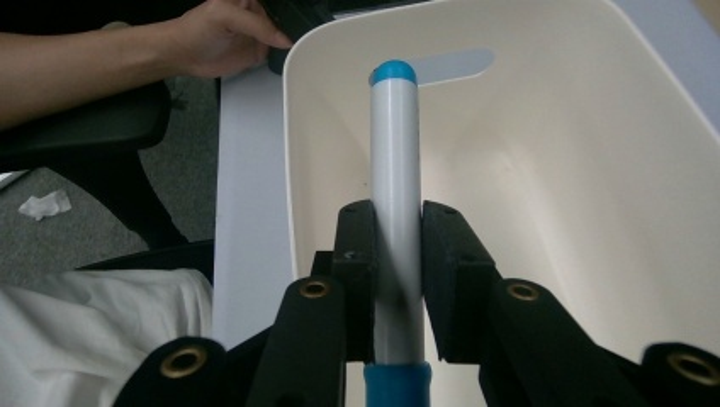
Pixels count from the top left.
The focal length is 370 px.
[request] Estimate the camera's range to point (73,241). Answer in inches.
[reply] 42.5 inches
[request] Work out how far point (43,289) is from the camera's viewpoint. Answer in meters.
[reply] 0.392 meters
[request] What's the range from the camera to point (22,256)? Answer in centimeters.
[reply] 106.7 centimeters
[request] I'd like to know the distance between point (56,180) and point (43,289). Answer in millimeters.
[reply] 1036 millimeters
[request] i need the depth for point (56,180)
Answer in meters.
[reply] 1.186 meters
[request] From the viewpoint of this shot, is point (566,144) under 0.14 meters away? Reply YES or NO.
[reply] NO
